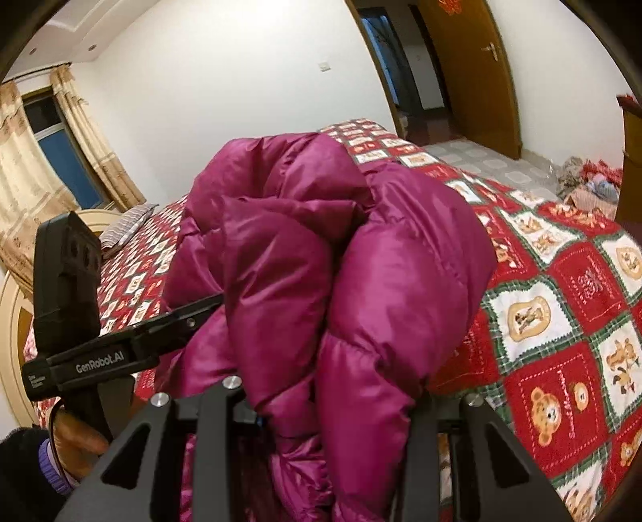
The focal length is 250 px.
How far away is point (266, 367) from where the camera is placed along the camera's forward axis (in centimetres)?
8.0

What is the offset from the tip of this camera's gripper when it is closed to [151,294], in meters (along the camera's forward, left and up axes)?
(0.365, 0.387, -0.012)

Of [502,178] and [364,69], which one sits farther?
[364,69]

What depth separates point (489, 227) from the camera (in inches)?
9.83

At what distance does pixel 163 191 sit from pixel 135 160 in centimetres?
46.8

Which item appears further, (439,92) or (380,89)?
(439,92)

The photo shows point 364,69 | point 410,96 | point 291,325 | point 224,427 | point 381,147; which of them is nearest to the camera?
point 224,427

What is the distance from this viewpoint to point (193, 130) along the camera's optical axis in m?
1.746

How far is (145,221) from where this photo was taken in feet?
4.793

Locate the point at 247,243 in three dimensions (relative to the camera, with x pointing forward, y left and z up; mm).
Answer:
(82, 23, 10)

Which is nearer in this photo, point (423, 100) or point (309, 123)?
point (309, 123)

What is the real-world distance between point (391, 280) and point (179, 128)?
2441 mm

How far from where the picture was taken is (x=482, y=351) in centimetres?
15.8

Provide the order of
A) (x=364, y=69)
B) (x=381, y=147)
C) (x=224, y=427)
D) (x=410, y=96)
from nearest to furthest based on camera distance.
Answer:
(x=224, y=427) < (x=381, y=147) < (x=364, y=69) < (x=410, y=96)

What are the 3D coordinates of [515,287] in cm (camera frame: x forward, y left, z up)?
(18.0, -19.7, -1.3)

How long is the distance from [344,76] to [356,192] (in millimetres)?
2253

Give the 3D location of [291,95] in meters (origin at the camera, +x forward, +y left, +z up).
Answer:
(1.692, 0.190, 1.523)

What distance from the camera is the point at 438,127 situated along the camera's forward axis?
8.291 feet

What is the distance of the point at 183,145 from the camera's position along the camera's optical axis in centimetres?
181.1

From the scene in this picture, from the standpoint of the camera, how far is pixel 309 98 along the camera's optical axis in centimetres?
172.0

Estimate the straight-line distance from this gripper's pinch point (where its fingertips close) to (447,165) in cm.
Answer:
46.9

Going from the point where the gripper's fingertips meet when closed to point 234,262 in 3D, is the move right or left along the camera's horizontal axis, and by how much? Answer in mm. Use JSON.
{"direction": "left", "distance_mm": 29}

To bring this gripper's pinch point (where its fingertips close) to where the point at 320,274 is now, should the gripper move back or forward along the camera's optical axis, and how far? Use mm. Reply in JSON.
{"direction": "back", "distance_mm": 37}

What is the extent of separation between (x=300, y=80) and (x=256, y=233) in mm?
2237

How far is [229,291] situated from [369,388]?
0.057 meters

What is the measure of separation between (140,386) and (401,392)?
0.354m

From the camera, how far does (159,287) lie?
19.62 inches
